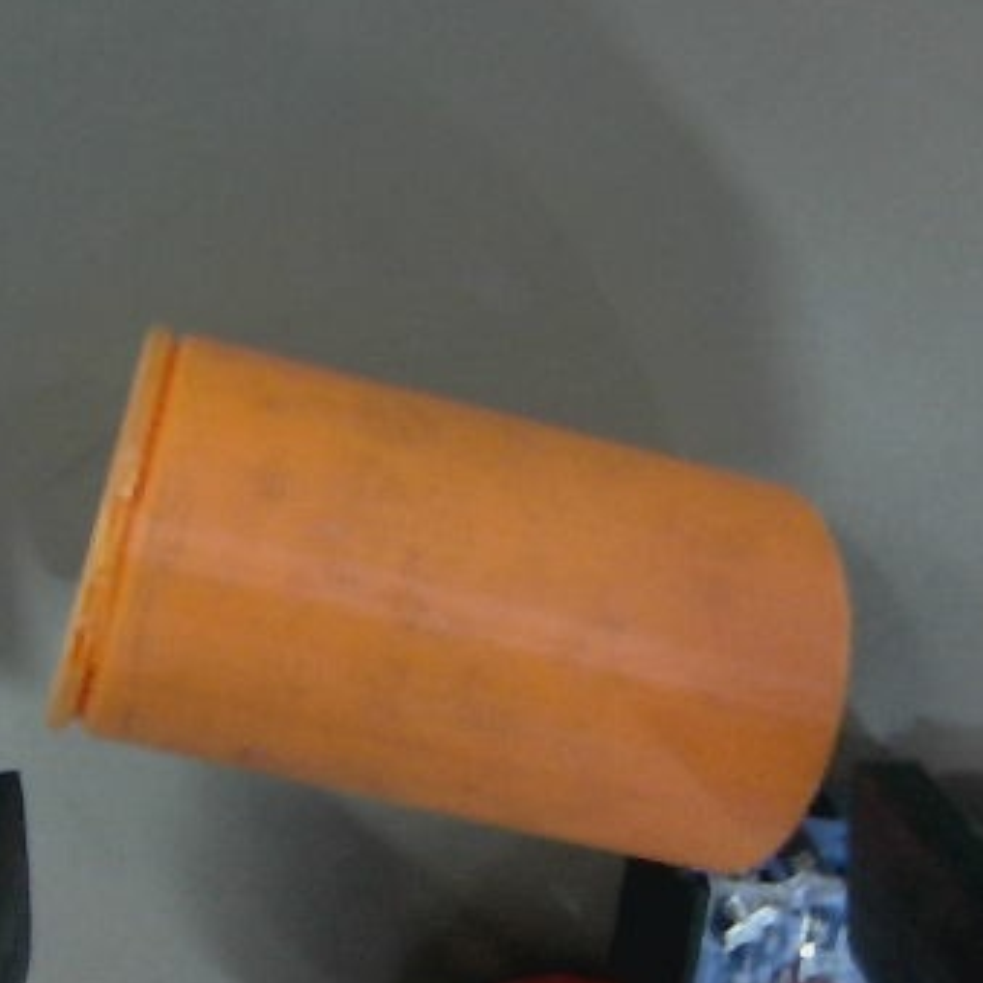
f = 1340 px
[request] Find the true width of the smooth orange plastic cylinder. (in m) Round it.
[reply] 0.04 meters
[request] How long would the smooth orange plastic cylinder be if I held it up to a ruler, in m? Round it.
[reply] It's about 0.08 meters long.
